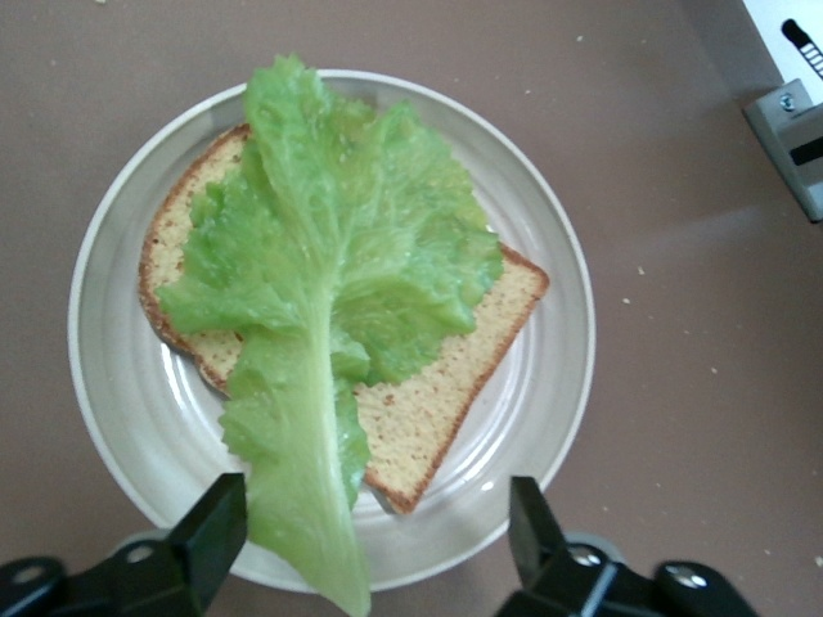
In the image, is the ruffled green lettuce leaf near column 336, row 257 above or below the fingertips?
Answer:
Above
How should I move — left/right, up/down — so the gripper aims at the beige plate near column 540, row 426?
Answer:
Right 2.6 in / up 0.2 in
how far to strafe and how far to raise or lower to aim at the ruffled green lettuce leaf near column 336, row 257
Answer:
Left 0.6 in / up 3.0 in
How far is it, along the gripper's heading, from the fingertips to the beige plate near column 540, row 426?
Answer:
2.0 in
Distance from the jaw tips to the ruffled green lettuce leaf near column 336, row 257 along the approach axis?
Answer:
0.5 in
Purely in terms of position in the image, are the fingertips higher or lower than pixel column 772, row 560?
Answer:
Higher
